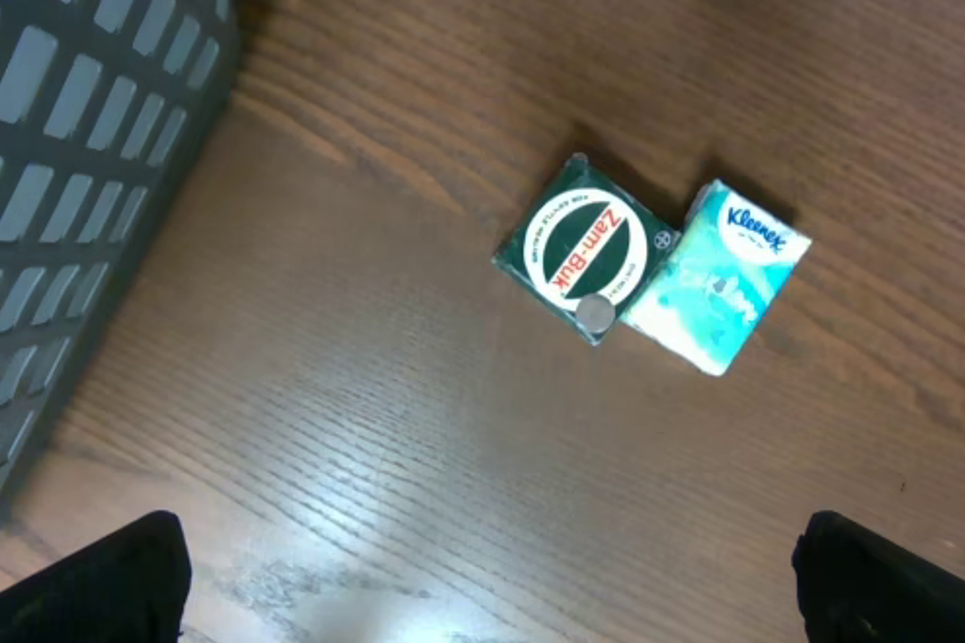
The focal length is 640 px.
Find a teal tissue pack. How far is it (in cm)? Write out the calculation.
Location: (700, 307)
Edge pixels: (672, 349), (761, 209)
Size in pixels = sqrt((761 - 672)^2 + (349 - 209)^2) = 166 px
Real size: about 7.3 cm
Depth = focal length * real size / size in pixels = 640 * 7.3 / 166 = 28.1 cm
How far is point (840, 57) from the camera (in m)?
0.302
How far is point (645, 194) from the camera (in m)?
0.308
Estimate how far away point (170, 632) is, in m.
0.094
